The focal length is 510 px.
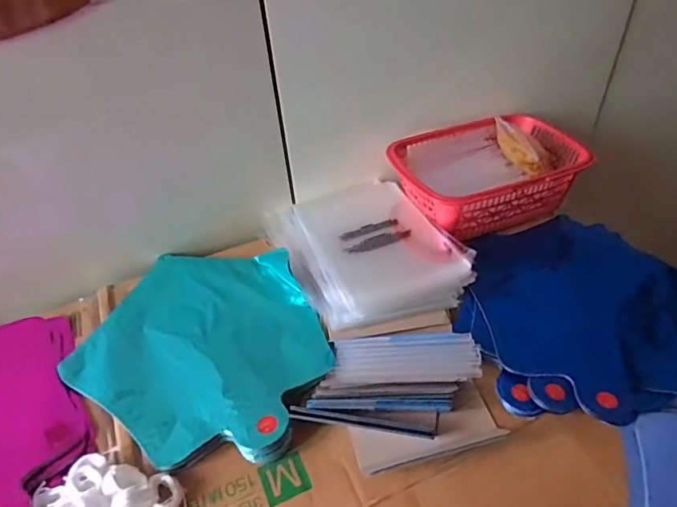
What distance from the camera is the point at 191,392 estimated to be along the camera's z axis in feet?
1.46

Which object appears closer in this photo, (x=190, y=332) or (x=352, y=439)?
(x=352, y=439)

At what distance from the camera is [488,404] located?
426 mm

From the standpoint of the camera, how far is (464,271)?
0.49 meters

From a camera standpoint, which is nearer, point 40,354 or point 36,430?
point 36,430

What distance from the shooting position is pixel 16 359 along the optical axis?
49.8 cm

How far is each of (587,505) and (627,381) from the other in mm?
116

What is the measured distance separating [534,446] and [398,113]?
0.55 meters

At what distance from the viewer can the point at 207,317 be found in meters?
0.51

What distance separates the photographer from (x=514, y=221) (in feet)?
1.97

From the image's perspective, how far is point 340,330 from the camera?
0.48 m

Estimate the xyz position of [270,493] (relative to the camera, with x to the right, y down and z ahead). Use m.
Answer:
(-0.050, 0.179, 0.389)

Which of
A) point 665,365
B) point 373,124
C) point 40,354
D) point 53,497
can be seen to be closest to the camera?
point 53,497

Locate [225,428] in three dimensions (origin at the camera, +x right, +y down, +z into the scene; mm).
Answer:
(-88, 138, 411)

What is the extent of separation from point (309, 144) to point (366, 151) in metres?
0.09

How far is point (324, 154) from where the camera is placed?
0.82 meters

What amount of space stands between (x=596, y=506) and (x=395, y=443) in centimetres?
15.2

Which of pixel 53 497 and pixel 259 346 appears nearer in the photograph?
pixel 53 497

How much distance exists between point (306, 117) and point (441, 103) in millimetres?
210

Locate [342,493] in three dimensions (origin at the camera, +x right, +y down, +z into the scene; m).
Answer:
(0.004, 0.179, 0.384)

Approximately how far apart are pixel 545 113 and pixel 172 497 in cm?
69.8

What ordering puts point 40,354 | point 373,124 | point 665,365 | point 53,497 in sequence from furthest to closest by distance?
point 373,124, point 40,354, point 665,365, point 53,497

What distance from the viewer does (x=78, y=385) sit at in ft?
1.54
